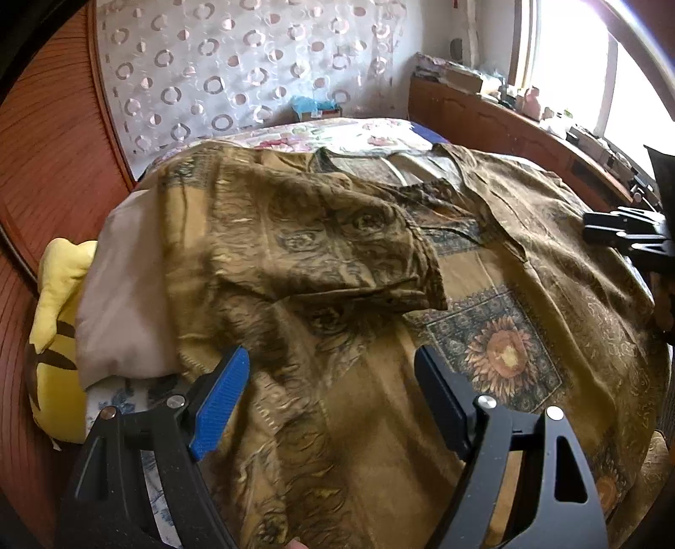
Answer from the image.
From the viewpoint of this photo, the pale pillow near x=122, y=304 is 4.9 inches away.
From the viewpoint of this photo, point x=160, y=268 is 5.3 inches away.
From the viewpoint of this photo, the cluttered wooden ledge near x=506, y=123 is 41.4 inches away.
From the viewpoint of this photo, the sunflower panel near x=502, y=351 is 5.2 inches away.
